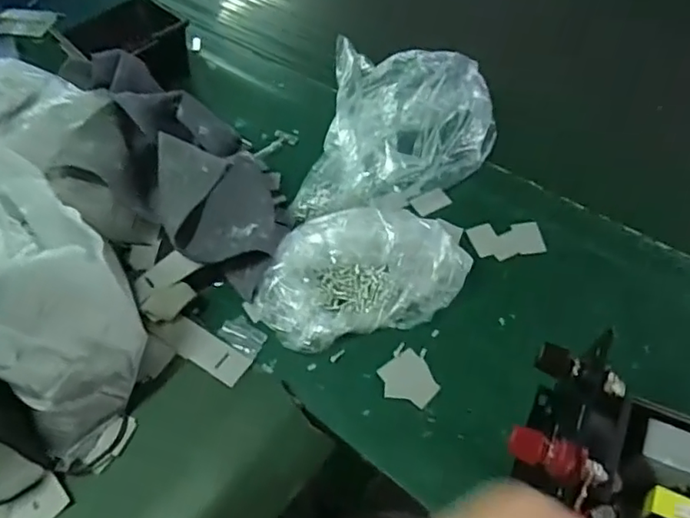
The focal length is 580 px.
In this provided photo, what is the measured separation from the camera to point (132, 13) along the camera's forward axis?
2.313 ft

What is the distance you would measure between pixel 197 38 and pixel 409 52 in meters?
0.29

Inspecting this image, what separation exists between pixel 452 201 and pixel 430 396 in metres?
0.19

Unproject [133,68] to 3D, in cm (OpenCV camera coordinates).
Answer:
(-20.7, -18.7, 57.2)

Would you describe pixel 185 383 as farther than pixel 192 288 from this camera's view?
No

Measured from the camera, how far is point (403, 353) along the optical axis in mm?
442

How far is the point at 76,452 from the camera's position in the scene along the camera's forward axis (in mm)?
402

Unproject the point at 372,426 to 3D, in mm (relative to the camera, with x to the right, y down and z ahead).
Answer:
(19, 119, 415)

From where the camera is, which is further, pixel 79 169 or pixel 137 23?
pixel 137 23

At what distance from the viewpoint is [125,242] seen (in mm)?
506

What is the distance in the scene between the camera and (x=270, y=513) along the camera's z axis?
0.39 m

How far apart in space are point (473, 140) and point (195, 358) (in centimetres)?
30.8

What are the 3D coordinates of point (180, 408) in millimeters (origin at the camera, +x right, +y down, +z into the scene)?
(-119, 108, 421)

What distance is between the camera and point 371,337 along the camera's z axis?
1.481 feet

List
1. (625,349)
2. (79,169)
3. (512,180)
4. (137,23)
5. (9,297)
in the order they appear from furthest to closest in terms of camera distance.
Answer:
(137,23) > (512,180) > (79,169) > (625,349) > (9,297)

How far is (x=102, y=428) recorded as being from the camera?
41.1 centimetres

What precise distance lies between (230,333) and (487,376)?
0.657ft

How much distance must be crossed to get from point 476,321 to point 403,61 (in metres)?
0.29

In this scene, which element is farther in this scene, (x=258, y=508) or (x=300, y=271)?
(x=300, y=271)

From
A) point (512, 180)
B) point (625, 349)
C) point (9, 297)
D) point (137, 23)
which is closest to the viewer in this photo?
point (9, 297)

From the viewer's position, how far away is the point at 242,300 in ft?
1.59

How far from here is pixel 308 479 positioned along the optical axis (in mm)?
401
